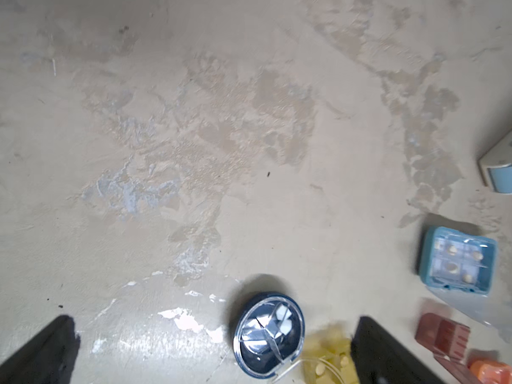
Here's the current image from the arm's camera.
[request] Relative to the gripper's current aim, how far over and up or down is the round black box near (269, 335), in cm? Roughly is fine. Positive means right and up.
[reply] 5, -16
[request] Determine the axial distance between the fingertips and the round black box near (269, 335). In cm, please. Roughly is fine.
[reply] 11
